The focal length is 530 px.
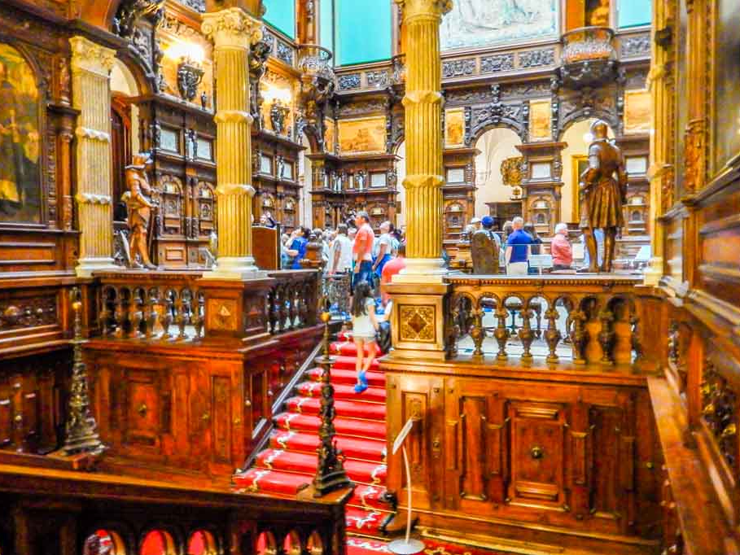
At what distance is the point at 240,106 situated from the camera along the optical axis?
20.3 ft

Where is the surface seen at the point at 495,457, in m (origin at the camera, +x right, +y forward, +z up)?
(1.15, 4.82, -1.65)

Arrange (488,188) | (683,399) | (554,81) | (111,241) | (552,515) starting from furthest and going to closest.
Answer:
1. (488,188)
2. (554,81)
3. (111,241)
4. (552,515)
5. (683,399)

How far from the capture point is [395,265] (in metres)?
6.36

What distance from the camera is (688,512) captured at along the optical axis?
182 cm

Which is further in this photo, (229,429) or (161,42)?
(161,42)

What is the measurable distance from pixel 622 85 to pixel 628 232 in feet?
12.9

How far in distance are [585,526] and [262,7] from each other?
6.61m

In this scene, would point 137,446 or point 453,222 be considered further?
point 453,222

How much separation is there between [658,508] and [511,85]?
1323 centimetres

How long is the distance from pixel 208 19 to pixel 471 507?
6.02 metres

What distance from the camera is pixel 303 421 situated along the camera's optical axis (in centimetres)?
637

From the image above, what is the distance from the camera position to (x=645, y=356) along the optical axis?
14.7 ft

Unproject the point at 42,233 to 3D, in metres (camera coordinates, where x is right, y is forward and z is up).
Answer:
(-4.01, 6.53, 0.55)

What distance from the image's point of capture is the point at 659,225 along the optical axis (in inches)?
177

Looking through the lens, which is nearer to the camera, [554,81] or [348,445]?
[348,445]

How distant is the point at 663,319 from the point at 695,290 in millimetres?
1795

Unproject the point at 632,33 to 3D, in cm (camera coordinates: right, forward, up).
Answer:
(696, 1376, 647)

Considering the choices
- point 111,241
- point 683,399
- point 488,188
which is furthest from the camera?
point 488,188

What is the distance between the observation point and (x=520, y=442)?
187 inches

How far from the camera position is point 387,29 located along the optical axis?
55.1ft

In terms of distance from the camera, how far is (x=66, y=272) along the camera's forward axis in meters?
6.82

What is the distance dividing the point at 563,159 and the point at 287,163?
376 inches
